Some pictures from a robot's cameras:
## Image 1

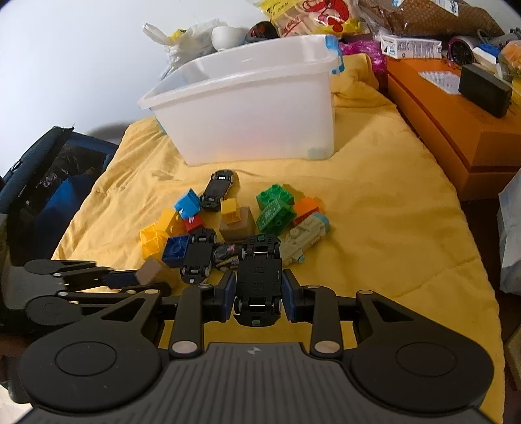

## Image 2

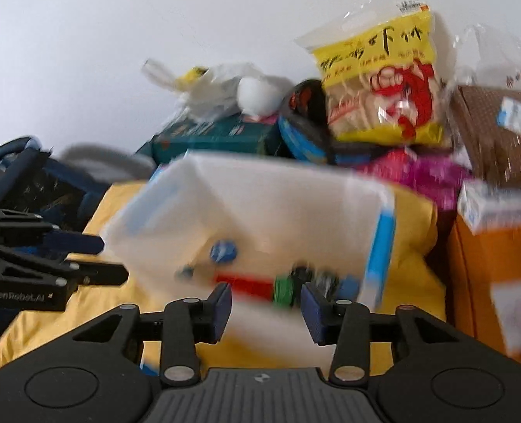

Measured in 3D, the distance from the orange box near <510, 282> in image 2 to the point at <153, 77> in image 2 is 60 centimeters.
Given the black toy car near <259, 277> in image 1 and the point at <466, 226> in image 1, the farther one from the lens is the point at <466, 226> in image 1.
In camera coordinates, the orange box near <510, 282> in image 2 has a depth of 21 centimeters.
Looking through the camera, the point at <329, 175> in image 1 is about 29 centimeters away.
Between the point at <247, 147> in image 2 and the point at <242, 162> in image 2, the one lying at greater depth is the point at <247, 147> in image 2.
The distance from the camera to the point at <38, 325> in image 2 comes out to 34 centimeters.
